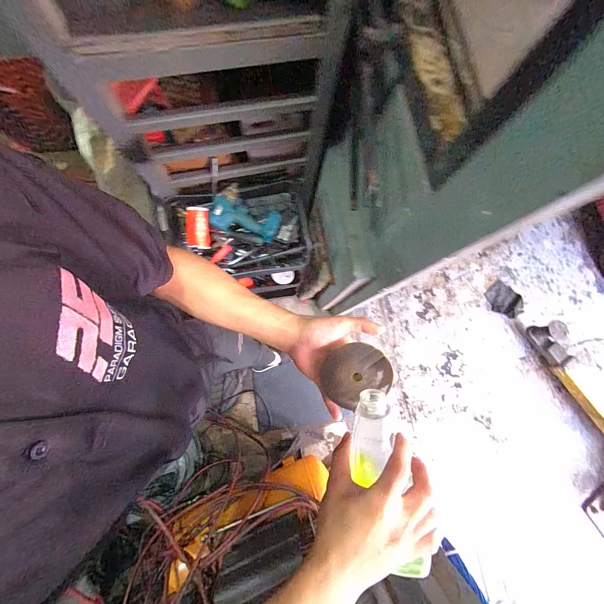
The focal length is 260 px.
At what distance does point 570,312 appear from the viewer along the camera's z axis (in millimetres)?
1484

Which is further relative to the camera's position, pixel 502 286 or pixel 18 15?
pixel 502 286

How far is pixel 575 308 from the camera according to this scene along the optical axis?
1488 mm

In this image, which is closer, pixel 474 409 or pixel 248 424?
pixel 248 424

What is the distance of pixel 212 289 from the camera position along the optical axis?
0.379m

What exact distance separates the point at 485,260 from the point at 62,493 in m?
1.835

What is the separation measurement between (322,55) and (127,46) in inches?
12.86

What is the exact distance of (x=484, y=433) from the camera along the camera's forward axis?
53.78 inches

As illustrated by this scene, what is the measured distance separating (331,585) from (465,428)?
144.5 cm

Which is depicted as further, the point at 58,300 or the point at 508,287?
the point at 508,287

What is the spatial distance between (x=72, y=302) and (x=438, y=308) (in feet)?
5.144

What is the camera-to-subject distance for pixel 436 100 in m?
0.424

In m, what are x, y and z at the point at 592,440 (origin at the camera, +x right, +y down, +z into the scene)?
(1.504, 0.716, 1.360)

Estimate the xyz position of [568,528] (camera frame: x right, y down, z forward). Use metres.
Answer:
(1.285, 1.094, 1.267)

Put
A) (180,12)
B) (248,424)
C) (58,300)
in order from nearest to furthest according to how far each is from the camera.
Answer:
(58,300) → (180,12) → (248,424)

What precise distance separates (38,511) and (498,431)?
1786mm

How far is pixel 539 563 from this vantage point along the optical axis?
4.094 feet

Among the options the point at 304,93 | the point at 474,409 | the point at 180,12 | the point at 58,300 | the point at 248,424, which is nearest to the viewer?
the point at 58,300

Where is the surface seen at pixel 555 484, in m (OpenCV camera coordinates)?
(1.307, 0.939, 1.354)

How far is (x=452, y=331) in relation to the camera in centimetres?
144.1

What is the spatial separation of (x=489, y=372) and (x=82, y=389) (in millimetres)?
1712

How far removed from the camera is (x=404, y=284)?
57.94 inches

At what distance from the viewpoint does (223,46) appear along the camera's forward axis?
17.42 inches
